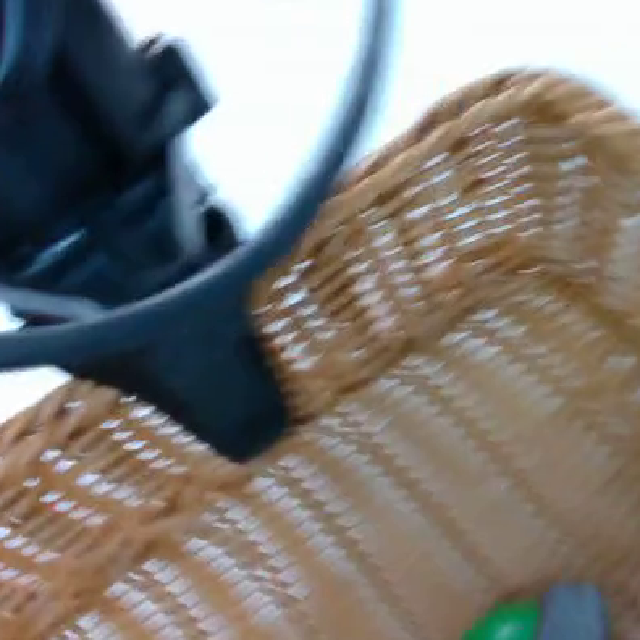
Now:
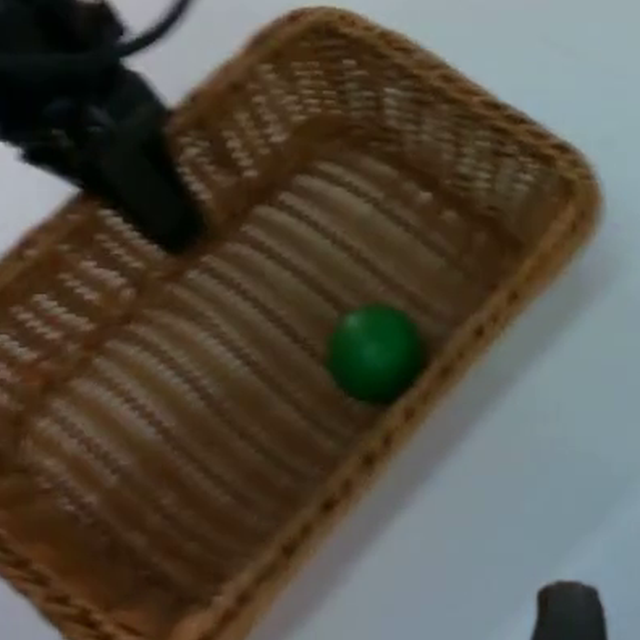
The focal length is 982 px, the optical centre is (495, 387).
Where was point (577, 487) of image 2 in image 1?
out of view
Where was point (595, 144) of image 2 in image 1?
out of view
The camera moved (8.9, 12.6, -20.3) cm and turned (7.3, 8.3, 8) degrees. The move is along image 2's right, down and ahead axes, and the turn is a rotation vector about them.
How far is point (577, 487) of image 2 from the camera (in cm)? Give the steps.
Match in image 1: out of view, so can't triangulate
Depth ≈ 50.2 cm
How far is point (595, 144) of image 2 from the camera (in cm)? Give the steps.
Match in image 1: out of view, so can't triangulate
Depth ≈ 63.2 cm
